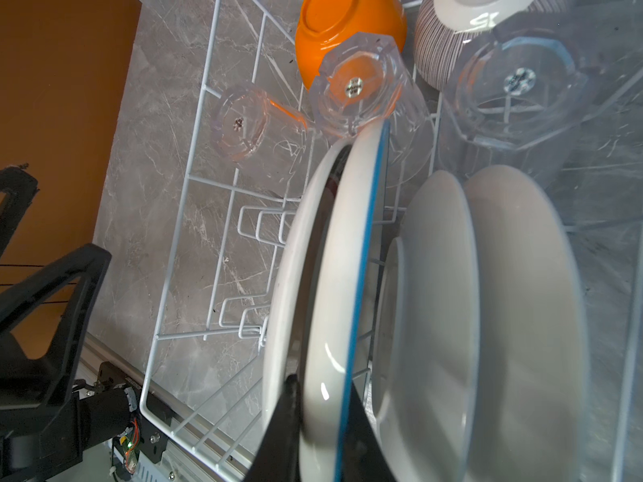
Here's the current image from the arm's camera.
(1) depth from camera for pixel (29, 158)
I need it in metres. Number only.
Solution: 0.504
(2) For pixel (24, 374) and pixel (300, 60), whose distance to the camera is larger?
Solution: pixel (300, 60)
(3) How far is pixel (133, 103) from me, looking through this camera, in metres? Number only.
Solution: 0.543
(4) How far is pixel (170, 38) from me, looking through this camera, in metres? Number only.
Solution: 0.503
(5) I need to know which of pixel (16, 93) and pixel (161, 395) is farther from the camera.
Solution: pixel (16, 93)
